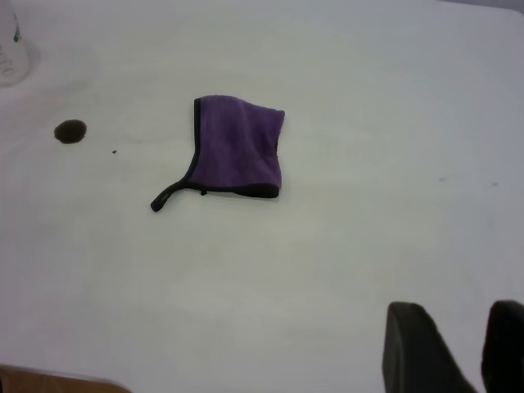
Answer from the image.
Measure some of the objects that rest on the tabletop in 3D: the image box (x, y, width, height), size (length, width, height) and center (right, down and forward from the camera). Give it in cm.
1. purple cloth: [151, 96, 134, 115]; [14.4, 13.4, 1.7]; [-4.5, -5.2, 56.8] cm

